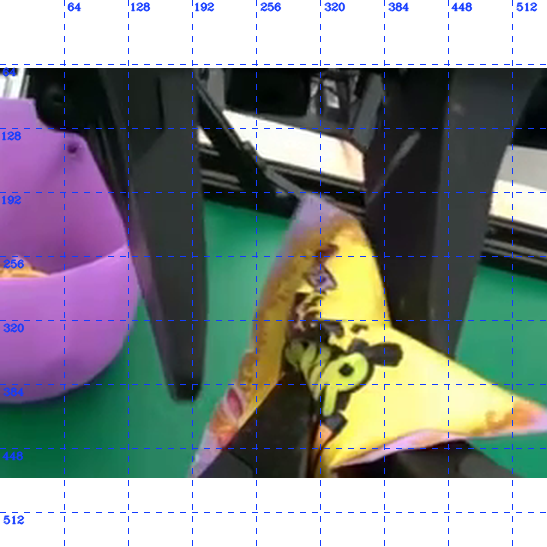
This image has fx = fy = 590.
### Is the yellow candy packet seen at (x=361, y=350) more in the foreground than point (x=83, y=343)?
Yep.

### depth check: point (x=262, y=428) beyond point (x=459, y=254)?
Nope.

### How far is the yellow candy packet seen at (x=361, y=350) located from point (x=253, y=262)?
43.9 centimetres.

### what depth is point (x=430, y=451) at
7.4 centimetres.

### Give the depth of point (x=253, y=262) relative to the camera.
52.5 centimetres.

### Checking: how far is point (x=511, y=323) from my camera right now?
54.7 centimetres.

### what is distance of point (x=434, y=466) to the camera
7.0 centimetres.

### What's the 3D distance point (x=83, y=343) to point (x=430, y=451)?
28.7 centimetres.

